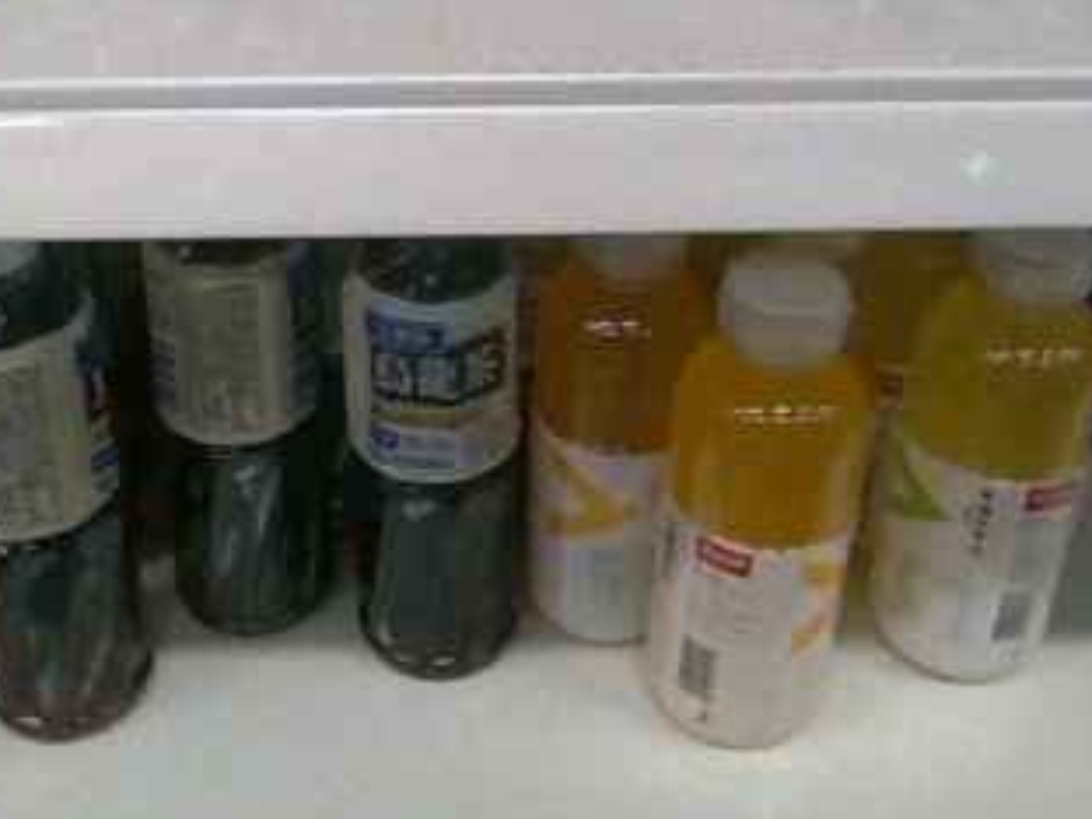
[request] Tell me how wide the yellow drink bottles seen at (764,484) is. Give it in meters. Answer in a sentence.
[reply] To fit around the yellow drink bottles seen at (764,484), the fingers should spread 0.063 meters.
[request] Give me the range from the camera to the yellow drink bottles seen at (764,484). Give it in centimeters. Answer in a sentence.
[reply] The distance from the camera to the yellow drink bottles seen at (764,484) is 45.2 centimeters.
